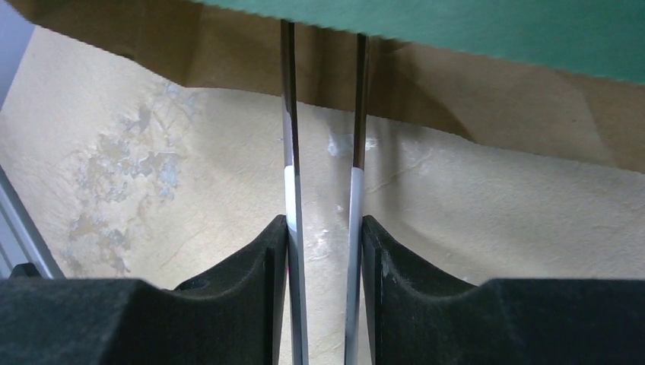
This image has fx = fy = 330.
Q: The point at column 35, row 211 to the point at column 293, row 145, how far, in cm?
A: 31.0 cm
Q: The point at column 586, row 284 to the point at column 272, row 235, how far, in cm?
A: 9.3 cm
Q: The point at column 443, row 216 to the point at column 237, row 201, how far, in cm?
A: 12.2 cm
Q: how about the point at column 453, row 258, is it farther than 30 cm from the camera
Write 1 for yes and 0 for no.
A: 0
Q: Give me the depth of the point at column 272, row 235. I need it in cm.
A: 11.4 cm
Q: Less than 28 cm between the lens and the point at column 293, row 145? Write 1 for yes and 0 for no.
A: 1
